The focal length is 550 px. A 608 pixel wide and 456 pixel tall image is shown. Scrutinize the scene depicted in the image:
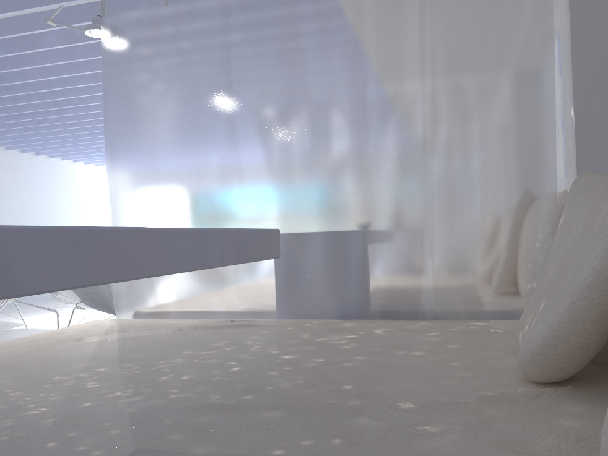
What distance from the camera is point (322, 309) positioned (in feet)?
7.65

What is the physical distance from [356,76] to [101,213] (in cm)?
1088

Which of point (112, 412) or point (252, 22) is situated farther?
point (252, 22)

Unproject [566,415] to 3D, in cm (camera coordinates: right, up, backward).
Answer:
(45, -32, -94)

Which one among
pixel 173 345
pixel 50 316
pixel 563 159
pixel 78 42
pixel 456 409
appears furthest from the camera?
pixel 50 316

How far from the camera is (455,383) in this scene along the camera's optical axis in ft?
3.84

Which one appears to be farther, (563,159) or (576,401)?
(563,159)

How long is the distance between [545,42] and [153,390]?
1.87 m

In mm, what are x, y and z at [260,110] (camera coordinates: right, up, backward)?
(-187, 511, -2388)

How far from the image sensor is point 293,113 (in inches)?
92.9

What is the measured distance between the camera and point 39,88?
606 centimetres

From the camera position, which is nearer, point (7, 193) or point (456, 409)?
point (456, 409)

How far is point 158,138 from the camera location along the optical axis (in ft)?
8.40

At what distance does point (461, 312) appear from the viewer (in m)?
2.15

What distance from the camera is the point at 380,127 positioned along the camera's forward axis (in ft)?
7.42

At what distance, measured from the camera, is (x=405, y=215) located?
7.29 feet

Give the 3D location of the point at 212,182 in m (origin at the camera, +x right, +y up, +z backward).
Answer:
(-0.41, 0.20, -2.47)

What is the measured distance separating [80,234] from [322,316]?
1.82 m

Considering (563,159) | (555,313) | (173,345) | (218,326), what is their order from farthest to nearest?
(563,159) → (218,326) → (173,345) → (555,313)

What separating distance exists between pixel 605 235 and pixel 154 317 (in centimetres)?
198

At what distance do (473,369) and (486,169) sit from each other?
3.53 ft

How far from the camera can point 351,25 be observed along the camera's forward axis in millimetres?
2295

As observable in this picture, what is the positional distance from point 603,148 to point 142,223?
6.41ft
